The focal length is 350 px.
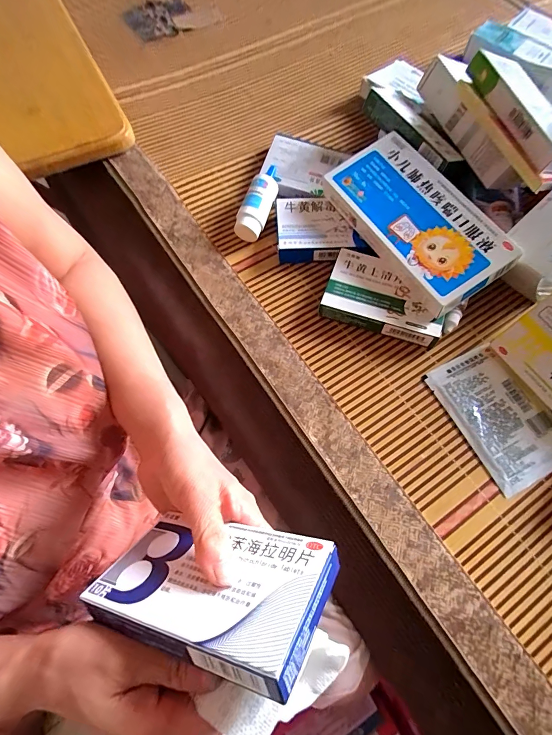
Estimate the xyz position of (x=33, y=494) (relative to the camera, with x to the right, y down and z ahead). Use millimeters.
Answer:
(-177, 96, 270)

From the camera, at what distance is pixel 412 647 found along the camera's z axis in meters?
0.263

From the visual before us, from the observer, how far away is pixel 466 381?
344mm

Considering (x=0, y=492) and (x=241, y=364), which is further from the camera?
(x=241, y=364)

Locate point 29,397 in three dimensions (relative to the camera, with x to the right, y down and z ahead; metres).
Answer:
(-0.161, 0.021, 0.248)

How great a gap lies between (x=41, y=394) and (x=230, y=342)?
18.0 cm

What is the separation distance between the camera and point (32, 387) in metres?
0.249

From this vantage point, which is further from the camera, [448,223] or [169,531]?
[448,223]

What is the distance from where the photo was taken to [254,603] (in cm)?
16.8

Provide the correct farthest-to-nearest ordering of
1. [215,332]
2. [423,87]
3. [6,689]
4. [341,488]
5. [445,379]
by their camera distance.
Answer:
[423,87] → [215,332] → [445,379] → [341,488] → [6,689]

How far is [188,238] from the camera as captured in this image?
445 mm

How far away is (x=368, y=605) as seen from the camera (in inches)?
11.27

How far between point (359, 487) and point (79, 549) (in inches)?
9.74

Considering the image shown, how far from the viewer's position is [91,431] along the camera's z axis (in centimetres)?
28.8

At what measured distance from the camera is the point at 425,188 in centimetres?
39.0

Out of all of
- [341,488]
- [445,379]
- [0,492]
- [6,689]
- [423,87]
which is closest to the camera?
[6,689]

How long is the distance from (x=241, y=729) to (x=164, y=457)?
146mm

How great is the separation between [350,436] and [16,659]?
0.273 metres

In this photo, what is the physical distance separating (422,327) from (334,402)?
12.2cm

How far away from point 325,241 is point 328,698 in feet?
1.474

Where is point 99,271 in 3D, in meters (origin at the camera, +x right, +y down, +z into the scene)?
(-0.162, -0.087, 0.352)

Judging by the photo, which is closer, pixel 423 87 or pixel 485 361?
pixel 485 361

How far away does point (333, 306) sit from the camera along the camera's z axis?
378 millimetres
